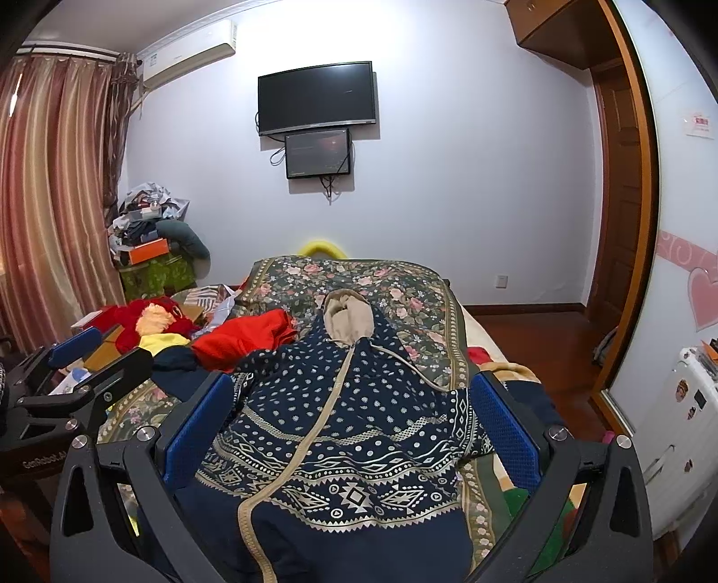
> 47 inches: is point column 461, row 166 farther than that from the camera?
yes
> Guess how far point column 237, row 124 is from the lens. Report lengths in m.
~1.482 metres
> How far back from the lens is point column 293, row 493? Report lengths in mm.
~219 millimetres
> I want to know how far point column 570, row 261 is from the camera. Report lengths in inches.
~64.8 inches
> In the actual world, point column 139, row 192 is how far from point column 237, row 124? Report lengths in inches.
~34.4 inches
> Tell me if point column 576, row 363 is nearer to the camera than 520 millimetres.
no
